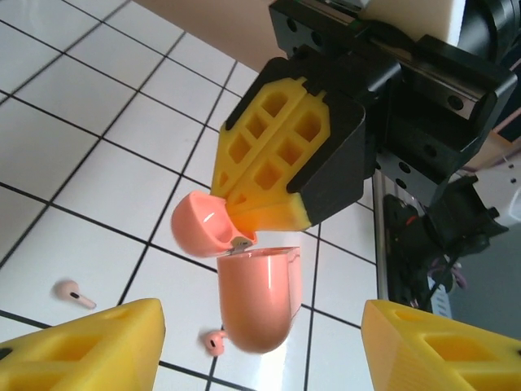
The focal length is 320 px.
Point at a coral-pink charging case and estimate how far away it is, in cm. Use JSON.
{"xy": [259, 280], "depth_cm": 9.1}
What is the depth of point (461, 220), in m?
0.39
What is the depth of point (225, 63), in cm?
55.8
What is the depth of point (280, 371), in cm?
32.1
